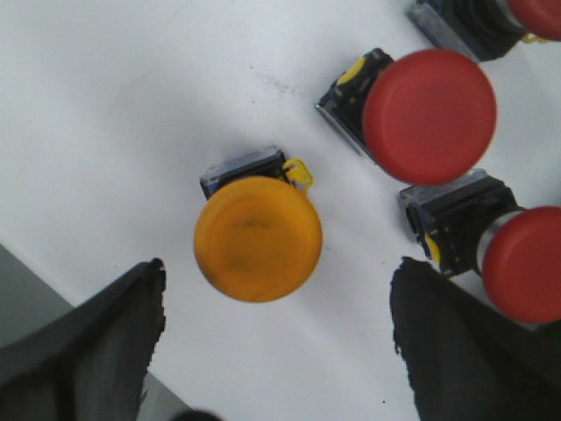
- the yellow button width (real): 0.038 metres
